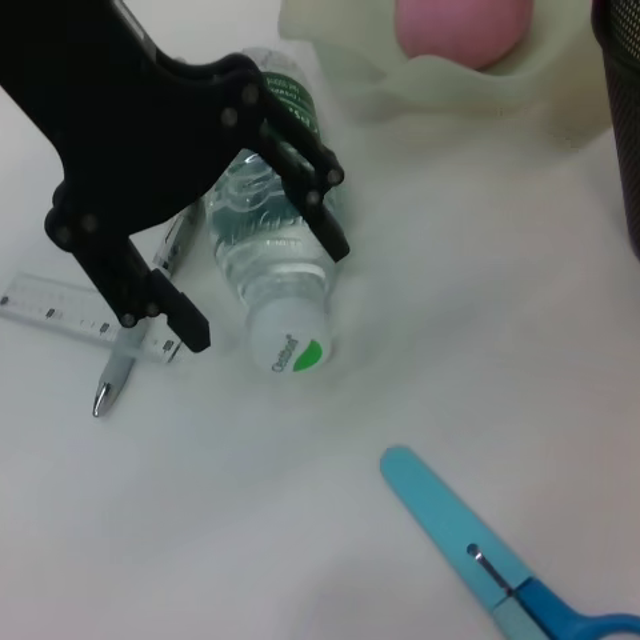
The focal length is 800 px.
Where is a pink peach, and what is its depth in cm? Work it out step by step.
Position in the image: (464, 30)
Edge pixels: (395, 35), (526, 35)
Apparent size = 526 - 395 = 131 px
Real size ≈ 6.2 cm
Depth = focal length * real size / apparent size = 800 * 6.2 / 131 = 37.9 cm
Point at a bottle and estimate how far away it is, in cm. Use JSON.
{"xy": [271, 287], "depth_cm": 32.9}
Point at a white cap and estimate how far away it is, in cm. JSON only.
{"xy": [294, 350], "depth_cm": 31.7}
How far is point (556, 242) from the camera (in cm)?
33.1
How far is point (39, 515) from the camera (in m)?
0.370
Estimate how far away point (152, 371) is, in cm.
39.1
